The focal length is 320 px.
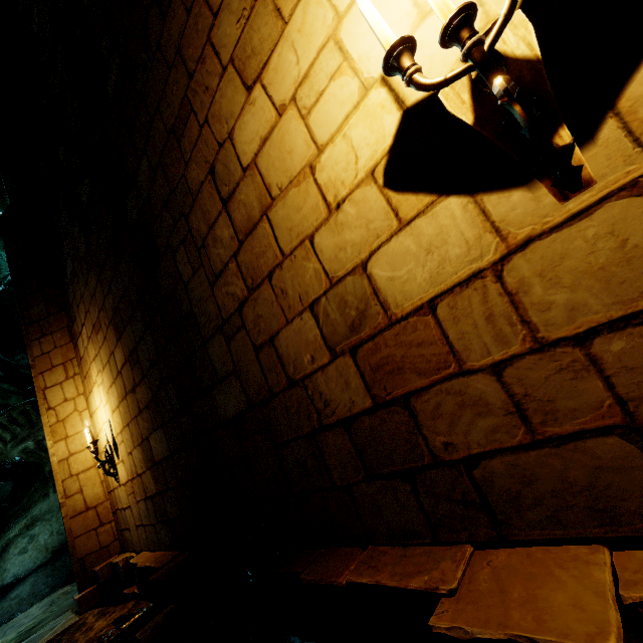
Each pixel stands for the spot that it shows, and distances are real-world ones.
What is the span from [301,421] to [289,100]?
185cm

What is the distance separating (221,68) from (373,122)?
1.39 m

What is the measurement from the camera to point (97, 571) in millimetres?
5148

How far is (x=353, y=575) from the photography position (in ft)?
5.10

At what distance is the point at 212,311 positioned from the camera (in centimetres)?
258

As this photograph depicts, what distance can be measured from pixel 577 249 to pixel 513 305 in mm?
250

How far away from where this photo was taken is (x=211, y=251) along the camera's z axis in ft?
8.18

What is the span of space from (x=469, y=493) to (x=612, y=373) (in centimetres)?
72

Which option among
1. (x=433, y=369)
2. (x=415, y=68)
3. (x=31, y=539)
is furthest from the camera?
(x=31, y=539)

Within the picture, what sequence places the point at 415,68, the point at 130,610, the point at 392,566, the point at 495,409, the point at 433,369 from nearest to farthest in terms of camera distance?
the point at 415,68
the point at 495,409
the point at 433,369
the point at 392,566
the point at 130,610

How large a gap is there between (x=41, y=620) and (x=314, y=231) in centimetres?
873

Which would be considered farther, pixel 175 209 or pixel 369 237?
pixel 175 209

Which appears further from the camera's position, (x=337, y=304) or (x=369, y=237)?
(x=337, y=304)

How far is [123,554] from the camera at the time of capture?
5.31 meters

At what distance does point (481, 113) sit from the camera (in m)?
1.12

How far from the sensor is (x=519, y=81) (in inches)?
41.0

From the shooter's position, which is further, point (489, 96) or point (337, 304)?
point (337, 304)

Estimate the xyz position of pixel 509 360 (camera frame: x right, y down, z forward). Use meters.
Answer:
(0.70, 0.14, 1.19)

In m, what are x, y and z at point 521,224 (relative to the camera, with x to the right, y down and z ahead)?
(0.69, -0.33, 1.11)

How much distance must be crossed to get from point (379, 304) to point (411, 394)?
44 cm

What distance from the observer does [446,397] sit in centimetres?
137

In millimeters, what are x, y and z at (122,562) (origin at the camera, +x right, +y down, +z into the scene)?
(-3024, 3649, 4875)

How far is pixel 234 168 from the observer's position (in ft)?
7.12
